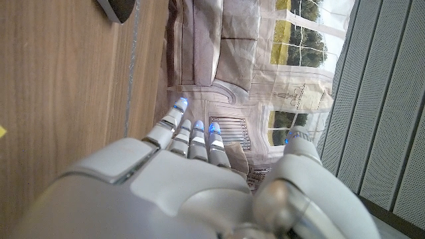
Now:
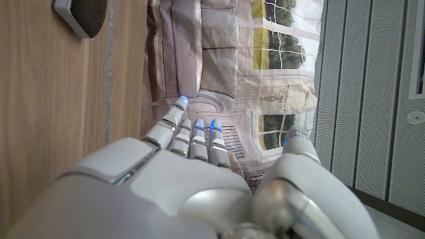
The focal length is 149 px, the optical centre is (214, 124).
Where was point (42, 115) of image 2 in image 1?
[79, 92]
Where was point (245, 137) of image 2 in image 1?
[254, 130]
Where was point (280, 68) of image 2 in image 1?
[298, 64]
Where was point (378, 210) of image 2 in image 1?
[381, 220]
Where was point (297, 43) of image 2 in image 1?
[320, 40]
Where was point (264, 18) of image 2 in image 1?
[288, 10]
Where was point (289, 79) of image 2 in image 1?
[306, 77]
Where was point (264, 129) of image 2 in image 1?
[274, 125]
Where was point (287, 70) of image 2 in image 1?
[306, 67]
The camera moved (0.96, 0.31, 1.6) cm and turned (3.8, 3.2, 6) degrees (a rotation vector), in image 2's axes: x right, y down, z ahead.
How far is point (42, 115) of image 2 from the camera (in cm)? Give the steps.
Same point in image 1: (79, 92)
Lens distortion: small
With the camera's turn undone = (79, 92) rotated by (-3.8, -3.2, -6) degrees = (62, 116)
Parallax in x = 62 - 42 = 20 px
Pixels from centre = 62 - 214 = -152 px
Depth = (focal length * move right - pixels from centre * move ahead) / parallax = (149 * 0.96 - (-152) * 1.6) / 20 = (143.04 - (-243.2)) / 20 = 386.24 / 20 = 19.3 cm
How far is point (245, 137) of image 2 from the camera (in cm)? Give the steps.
Same point in image 1: (254, 130)
Lens distortion: small
With the camera's turn undone = (254, 130) rotated by (-3.8, -3.2, -6) degrees = (246, 136)
Parallax in x = 246 - 245 = 1 px, too small to triangulate
Depth: about 67.9 cm
